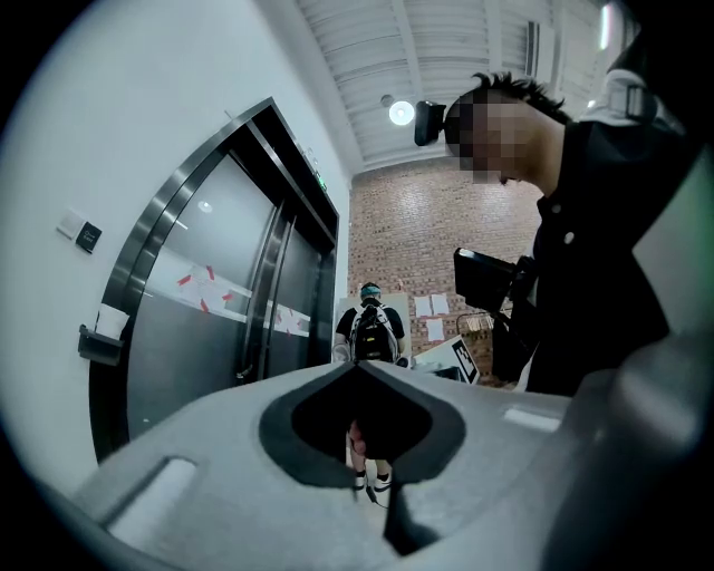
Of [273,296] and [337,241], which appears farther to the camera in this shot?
[337,241]

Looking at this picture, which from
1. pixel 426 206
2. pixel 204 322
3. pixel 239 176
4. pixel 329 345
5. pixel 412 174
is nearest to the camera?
pixel 204 322

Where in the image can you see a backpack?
(367, 329)

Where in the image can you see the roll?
(111, 325)

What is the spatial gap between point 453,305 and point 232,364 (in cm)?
263.9

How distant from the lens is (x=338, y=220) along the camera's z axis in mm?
2839

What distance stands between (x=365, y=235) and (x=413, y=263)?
1.15 metres

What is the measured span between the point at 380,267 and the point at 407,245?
25.07 inches

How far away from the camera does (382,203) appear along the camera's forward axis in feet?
11.82

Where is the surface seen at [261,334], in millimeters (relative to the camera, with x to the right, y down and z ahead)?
(-793, 423, 1234)

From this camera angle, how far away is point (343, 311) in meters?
2.23

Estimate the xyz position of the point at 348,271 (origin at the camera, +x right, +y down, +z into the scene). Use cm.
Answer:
(-18.0, -19.9, 304.0)

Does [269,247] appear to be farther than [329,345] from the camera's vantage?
No

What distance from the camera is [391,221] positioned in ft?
10.80

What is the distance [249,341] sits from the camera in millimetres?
1049

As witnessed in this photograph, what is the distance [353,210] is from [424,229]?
1.72 meters

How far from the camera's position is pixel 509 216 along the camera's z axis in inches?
102.31

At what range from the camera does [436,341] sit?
6.975 ft

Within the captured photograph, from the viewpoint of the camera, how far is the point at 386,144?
3883 millimetres
